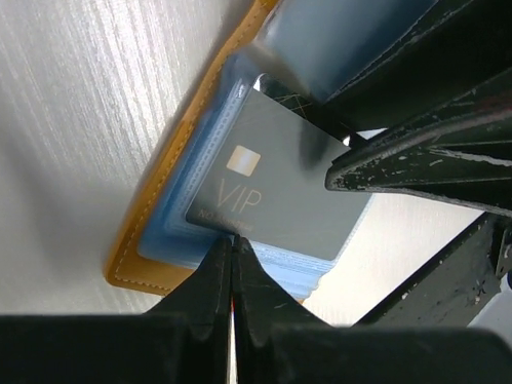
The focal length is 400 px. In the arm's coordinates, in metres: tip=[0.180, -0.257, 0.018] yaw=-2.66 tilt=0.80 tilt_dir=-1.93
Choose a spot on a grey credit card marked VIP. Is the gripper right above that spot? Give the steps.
Grey credit card marked VIP: at (262, 192)
Where the gripper would land: (218, 238)
Error right in the image ≈ 0.012 m
Error up in the image ≈ 0.020 m
Image right, in the arm's axes = (cos(yaw), sin(yaw)) = (cos(-2.66), sin(-2.66)) = (-0.886, -0.463)
Image up, in the arm's axes = (-sin(yaw), cos(yaw)) = (0.463, -0.886)
Move = error right × image right + error up × image up = 0.012 × (-0.886, -0.463) + 0.020 × (0.463, -0.886) = (-0.001, -0.023) m
Goal = tip + move = (0.180, -0.257) + (-0.001, -0.023) = (0.179, -0.280) m
Distance to move = √((-0.001)² + (-0.023)²) = 0.023 m
Lined up (within 0.02 m)? 0.023 ≥ 0.02, so no
